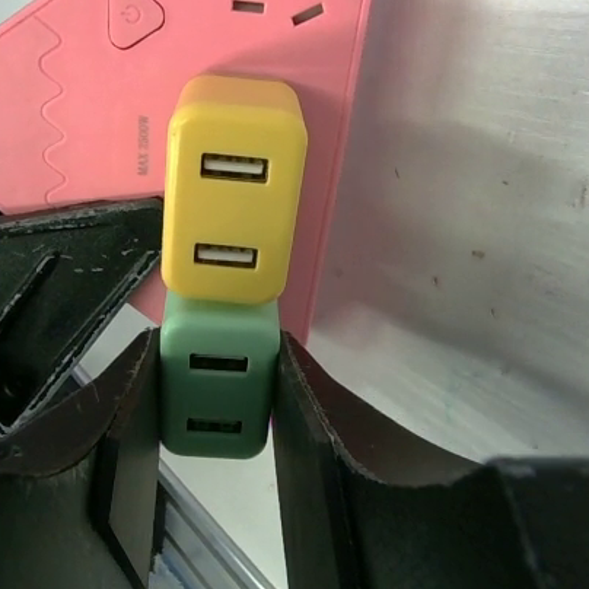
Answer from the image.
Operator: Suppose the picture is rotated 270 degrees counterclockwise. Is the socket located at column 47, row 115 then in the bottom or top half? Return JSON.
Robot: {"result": "top"}
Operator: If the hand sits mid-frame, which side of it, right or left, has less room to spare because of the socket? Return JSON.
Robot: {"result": "left"}
